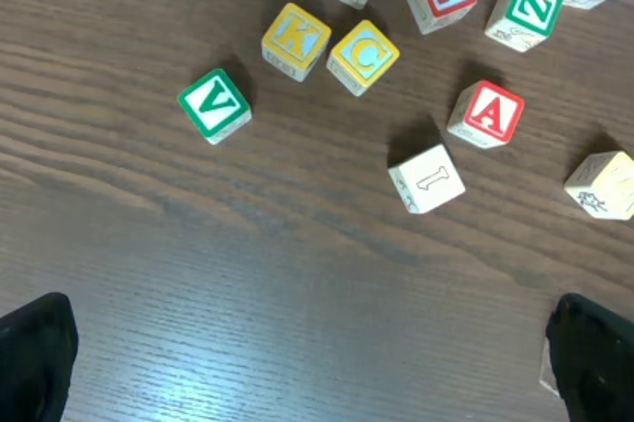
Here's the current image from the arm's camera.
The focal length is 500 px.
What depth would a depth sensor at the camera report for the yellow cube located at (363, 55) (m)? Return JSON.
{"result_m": 0.283}

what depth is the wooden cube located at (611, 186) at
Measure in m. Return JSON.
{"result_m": 0.285}

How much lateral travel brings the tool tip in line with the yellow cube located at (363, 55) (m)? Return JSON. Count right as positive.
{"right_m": 0.032}

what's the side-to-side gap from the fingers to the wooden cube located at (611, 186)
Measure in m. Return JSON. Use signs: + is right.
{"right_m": 0.176}

